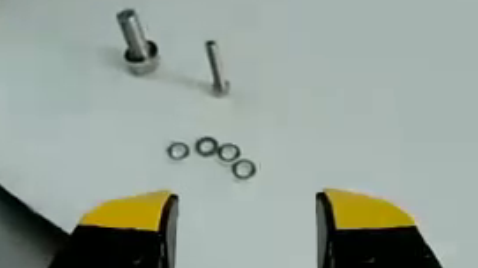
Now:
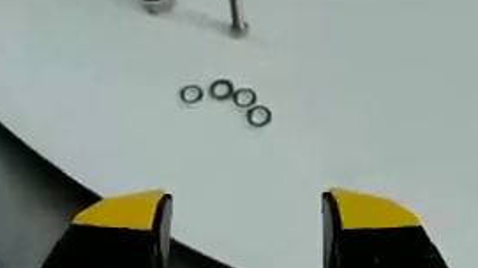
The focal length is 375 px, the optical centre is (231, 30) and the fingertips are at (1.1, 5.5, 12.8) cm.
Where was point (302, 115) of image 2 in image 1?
[286, 163]
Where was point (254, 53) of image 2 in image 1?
[237, 110]
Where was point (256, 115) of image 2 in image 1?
[241, 168]
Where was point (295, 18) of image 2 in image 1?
[274, 73]
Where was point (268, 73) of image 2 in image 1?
[252, 128]
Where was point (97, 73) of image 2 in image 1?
[86, 132]
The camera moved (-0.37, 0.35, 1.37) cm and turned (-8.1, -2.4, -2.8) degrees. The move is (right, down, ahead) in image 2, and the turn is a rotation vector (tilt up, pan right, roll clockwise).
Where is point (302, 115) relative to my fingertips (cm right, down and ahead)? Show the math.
Match in image 1: (286, 163)
Lens distortion: small
Corrected for the turn = (286, 163) rotated by (8.1, 2.4, 2.8) degrees = (295, 109)
Shift in x = 295 − 302 = -7 px, too small to triangulate
Estimated depth ≈ 27.3 cm
Right of the camera ≈ 5.3 cm
Down from the camera ≈ 6.4 cm
From the fingertips = (right, down, depth) − fingertips = (5.3, 6.4, 27.3) − (1.1, 5.5, 12.8) = (4.2, 0.9, 14.5) cm
Would closing now pinch that exact spot? no
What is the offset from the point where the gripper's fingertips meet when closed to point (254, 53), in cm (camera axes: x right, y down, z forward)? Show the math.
Match in image 1: (237, 110)
Lens distortion: small
Corrected for the turn = (237, 110) rotated by (8.1, 2.4, 2.8) degrees = (250, 57)
Shift in x = 250 − 254 = -4 px, too small to triangulate
Estimated depth ≈ 31.6 cm
Right of the camera = (x − centre x) × depth / focal length = (254 − 231) × 31.6 / 375 = 1.9 cm
Down from the camera = (y − centre y) × depth / focal length = (53 − 30) × 31.6 / 375 = 1.9 cm
From the fingertips = (right, down, depth) − fingertips = (1.9, 1.9, 31.6) − (1.1, 5.5, 12.8) = (0.8, -3.6, 18.8) cm
Would closing now pinch that exact spot? no
